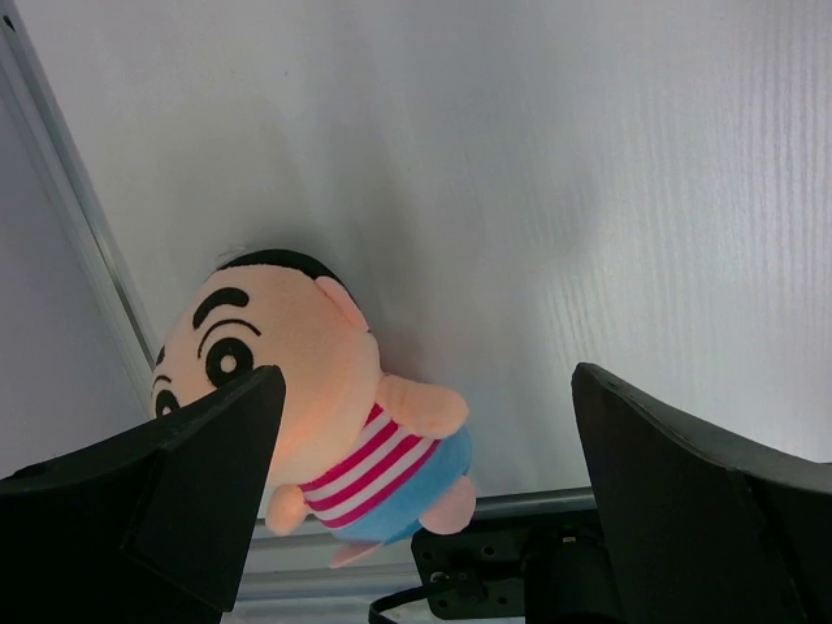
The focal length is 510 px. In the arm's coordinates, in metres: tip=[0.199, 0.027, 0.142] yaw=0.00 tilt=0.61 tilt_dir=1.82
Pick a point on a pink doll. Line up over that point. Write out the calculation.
Pink doll: at (371, 458)
Where the gripper would land: (470, 282)
Gap right in the image ≈ -0.039 m
Gap up in the image ≈ -0.071 m
Image right, in the arm's axes = (cos(yaw), sin(yaw)) = (cos(0.00), sin(0.00)) = (1.000, 0.000)
Image up, in the arm's axes = (-sin(yaw), cos(yaw)) = (0.000, 1.000)
Move = gap right · image right + gap up · image up = -0.039 · (1.000, 0.000) + (-0.071) · (0.000, 1.000) = (-0.039, -0.071) m
Target = tip + move = (0.199, 0.027) + (-0.039, -0.071) = (0.160, -0.044) m
Distance to move = √((-0.039)² + (-0.071)²) = 0.081 m
Lined up to begin with (within 0.02 m)? 0.081 ≥ 0.02, so no
